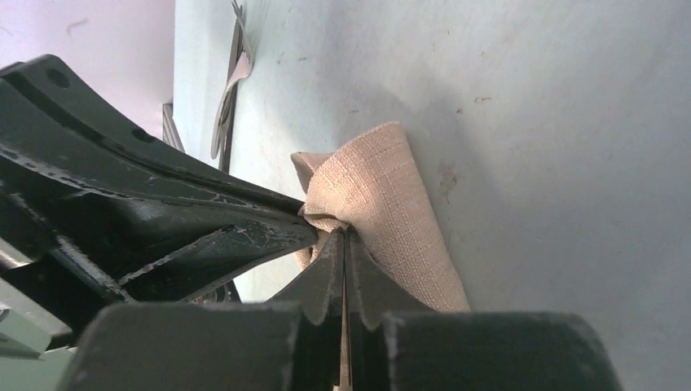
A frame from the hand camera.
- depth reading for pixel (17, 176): 11.0cm
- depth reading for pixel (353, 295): 8.1cm
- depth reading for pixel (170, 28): 55.7cm
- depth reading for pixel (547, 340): 3.1cm
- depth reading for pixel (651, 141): 7.8cm
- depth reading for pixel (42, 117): 11.4cm
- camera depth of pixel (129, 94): 59.6cm
